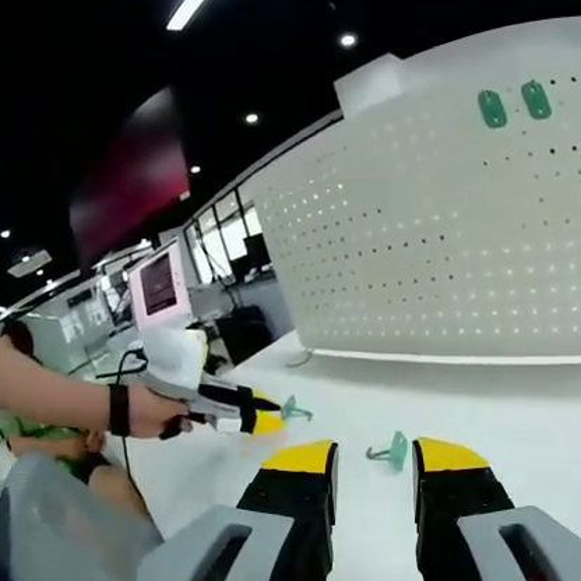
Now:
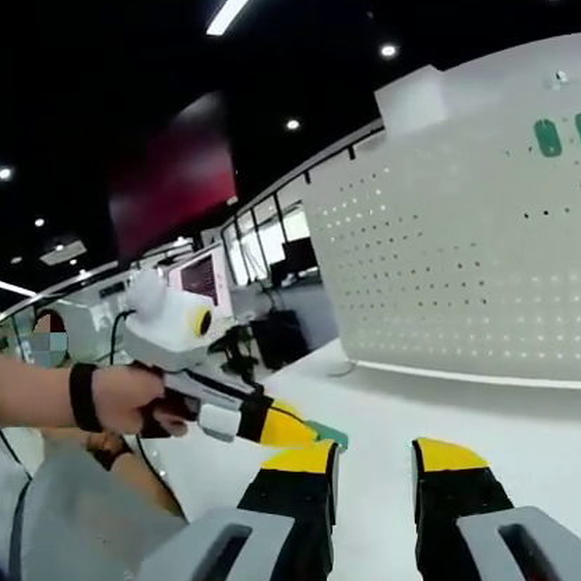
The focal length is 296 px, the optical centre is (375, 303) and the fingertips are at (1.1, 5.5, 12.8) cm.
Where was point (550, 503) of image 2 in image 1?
[530, 488]
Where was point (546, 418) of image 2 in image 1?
[509, 395]
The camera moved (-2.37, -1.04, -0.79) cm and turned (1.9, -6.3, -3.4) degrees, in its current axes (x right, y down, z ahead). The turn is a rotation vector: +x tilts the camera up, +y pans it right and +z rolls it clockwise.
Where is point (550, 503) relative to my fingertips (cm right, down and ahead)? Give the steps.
Match in image 1: (530, 488)
Lens distortion: too large to triangulate
Depth ≈ 18.1 cm
Right of the camera ≈ 15.5 cm
Down from the camera ≈ 17.6 cm
From the fingertips = (right, down, depth) - fingertips = (15.5, 17.6, 18.1) - (1.1, 5.5, 12.8) = (14.4, 12.1, 5.3) cm
Between the fingers? no
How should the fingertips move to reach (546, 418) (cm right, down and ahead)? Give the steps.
Match in image 1: (509, 395)
Lens distortion: too large to triangulate
Depth ≈ 29.3 cm
Right of the camera ≈ 20.7 cm
Down from the camera ≈ 13.8 cm
From the fingertips = (right, down, depth) - fingertips = (20.7, 13.8, 29.3) - (1.1, 5.5, 12.8) = (19.6, 8.3, 16.5) cm
Between the fingers? no
